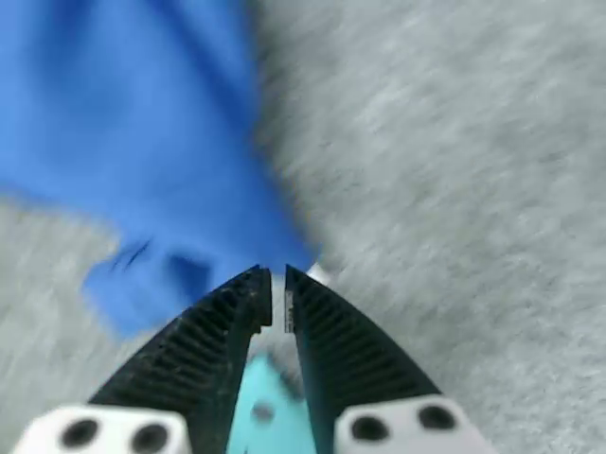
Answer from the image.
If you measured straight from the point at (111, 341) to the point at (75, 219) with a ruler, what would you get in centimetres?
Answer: approx 6 cm
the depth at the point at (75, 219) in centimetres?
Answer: 17 cm.
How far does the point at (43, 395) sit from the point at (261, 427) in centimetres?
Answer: Somewhere around 10 cm.
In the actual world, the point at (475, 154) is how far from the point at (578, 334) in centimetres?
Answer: Best guess: 10 cm.
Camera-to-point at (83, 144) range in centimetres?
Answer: 15 cm or so.
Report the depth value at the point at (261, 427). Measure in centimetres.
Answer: I'd say 19 cm.
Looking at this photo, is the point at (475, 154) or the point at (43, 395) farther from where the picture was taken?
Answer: It's the point at (43, 395).
